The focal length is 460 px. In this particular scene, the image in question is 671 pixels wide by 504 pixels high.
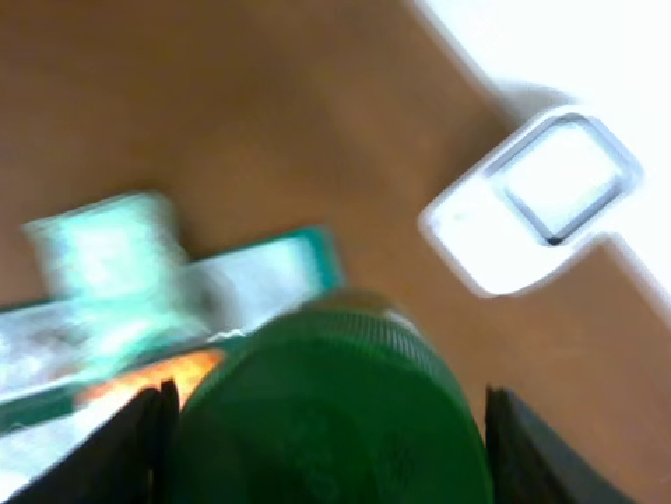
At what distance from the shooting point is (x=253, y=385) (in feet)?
0.263

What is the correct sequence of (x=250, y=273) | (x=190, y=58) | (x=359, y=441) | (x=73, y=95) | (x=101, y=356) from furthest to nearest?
(x=190, y=58) → (x=73, y=95) → (x=250, y=273) → (x=101, y=356) → (x=359, y=441)

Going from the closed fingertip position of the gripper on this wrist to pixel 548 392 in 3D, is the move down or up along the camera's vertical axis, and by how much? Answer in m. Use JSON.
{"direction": "down", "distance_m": 0.078}

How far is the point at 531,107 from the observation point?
0.418 metres

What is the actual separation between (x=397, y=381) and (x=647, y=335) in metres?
0.416

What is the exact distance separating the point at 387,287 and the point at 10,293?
10.92 inches

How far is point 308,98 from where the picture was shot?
0.403 metres

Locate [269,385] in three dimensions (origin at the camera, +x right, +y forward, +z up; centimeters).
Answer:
(-1.2, 8.0, -2.4)

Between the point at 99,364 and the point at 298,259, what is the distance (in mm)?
151

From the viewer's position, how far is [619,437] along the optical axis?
0.369 metres

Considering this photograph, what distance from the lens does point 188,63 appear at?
1.279ft

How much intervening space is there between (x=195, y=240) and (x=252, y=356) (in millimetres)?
284

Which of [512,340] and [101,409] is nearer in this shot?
[101,409]

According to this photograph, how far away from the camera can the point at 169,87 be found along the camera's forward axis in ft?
1.246

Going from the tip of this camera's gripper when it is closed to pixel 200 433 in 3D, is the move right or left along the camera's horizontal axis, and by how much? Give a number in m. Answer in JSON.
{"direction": "left", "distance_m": 0.021}

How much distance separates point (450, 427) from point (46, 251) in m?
0.338

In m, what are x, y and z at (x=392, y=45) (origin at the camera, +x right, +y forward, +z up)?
(0.054, 0.437, 0.199)

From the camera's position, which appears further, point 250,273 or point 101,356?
point 250,273

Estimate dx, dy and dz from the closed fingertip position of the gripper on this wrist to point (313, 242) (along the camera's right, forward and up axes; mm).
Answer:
(-14, 258, 42)

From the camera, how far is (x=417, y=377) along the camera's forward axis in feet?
0.258

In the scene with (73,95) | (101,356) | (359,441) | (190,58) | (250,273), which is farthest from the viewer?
(190,58)

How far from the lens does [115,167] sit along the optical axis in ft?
1.152

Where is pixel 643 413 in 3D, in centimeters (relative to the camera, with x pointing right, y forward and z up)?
(25.3, 37.8, -13.3)

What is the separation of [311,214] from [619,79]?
255 mm

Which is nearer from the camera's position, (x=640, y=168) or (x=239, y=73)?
(x=640, y=168)

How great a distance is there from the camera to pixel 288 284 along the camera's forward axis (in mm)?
334

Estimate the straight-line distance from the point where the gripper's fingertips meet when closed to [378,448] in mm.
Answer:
18
